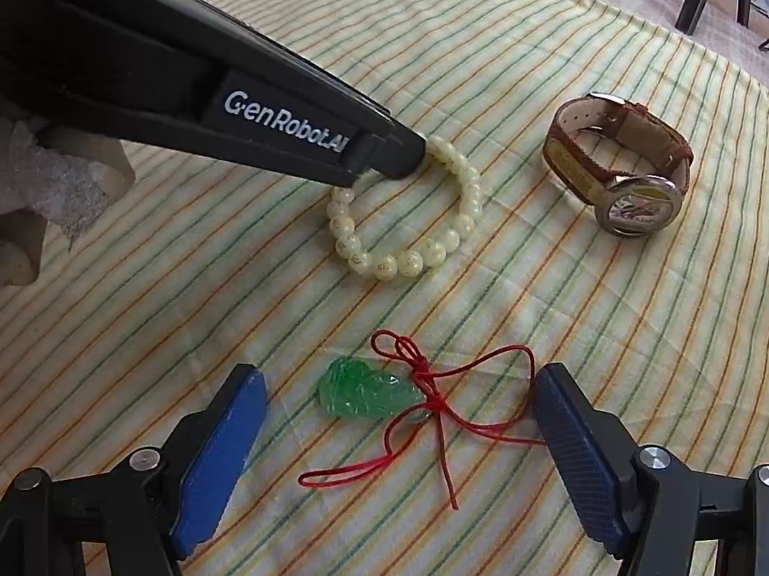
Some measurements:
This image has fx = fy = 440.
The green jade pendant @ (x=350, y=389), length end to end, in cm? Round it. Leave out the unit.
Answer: 3
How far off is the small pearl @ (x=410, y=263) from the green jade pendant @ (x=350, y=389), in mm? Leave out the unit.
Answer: 42
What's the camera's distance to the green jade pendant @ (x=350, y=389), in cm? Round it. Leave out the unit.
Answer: 11
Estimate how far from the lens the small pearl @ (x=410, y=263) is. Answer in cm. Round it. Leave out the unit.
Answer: 13
